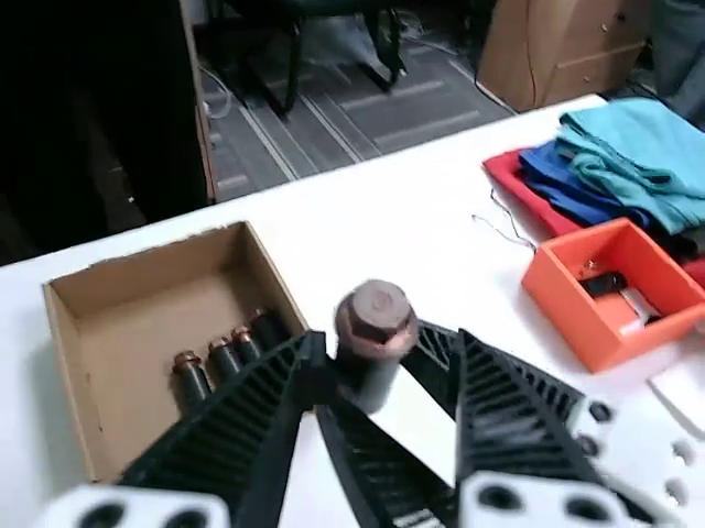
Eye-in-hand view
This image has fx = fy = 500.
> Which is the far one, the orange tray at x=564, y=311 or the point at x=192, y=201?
The point at x=192, y=201
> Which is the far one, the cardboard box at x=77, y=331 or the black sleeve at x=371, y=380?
The cardboard box
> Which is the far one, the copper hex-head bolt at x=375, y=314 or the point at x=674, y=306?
The point at x=674, y=306
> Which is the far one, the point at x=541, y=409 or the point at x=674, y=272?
The point at x=674, y=272
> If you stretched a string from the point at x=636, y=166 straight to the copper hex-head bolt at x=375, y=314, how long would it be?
Roughly 431 millimetres
